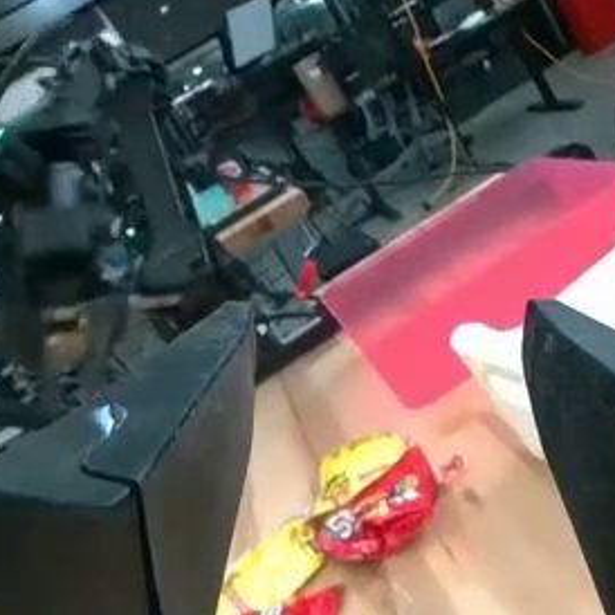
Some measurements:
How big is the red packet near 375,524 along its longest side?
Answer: 7 centimetres
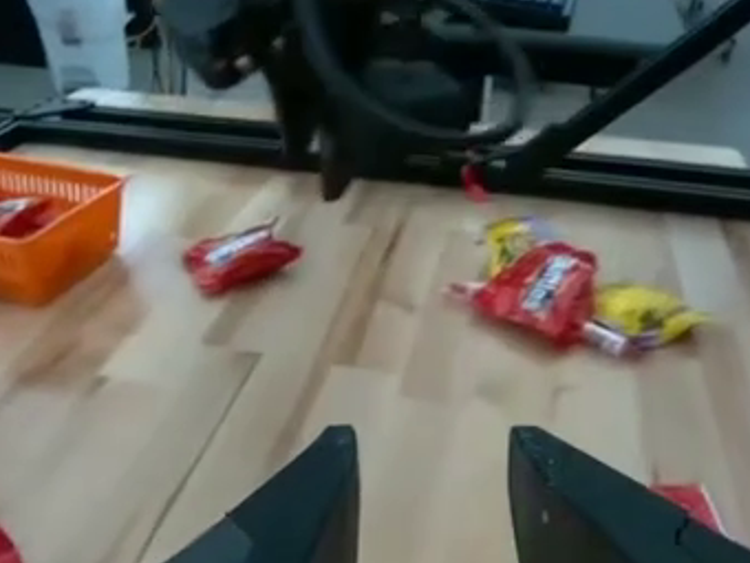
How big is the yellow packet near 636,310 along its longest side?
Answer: 6 centimetres
